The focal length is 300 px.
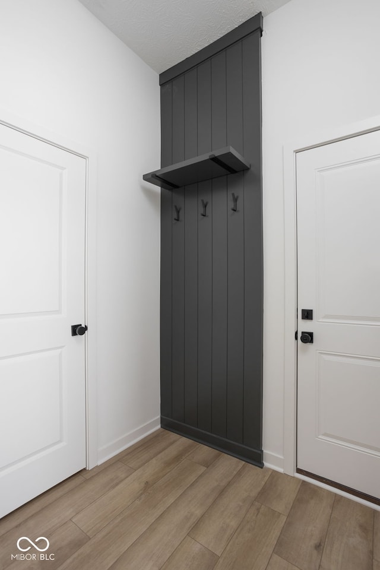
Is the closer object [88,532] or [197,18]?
[88,532]

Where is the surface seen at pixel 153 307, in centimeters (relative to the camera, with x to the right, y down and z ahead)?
(-31, 19, 251)

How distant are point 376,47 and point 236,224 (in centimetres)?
121

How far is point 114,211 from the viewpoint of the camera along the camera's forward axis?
7.06ft

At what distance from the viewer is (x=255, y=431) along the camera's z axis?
2.02 m

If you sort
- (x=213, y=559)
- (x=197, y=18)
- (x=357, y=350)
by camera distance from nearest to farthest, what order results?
1. (x=213, y=559)
2. (x=357, y=350)
3. (x=197, y=18)

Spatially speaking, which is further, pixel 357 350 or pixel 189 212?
pixel 189 212

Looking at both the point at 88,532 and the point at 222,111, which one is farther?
the point at 222,111

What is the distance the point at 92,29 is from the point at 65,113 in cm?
68

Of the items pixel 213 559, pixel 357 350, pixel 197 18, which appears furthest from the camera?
pixel 197 18

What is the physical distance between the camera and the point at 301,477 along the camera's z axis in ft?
6.09

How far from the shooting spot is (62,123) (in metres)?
1.82

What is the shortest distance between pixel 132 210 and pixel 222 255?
78 cm

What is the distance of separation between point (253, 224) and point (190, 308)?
809 mm

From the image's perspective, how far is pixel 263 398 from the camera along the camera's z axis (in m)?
2.03

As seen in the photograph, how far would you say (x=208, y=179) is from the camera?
7.40 ft

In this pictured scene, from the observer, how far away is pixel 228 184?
7.07 feet

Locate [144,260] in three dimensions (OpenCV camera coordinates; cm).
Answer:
(-37, -20, 241)

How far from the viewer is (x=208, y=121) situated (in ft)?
7.39

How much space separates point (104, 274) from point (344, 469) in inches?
75.3

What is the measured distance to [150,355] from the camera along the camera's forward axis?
8.13ft

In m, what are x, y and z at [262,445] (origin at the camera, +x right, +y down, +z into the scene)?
(0.49, 1.08, 2.02)

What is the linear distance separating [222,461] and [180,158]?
2.29 m
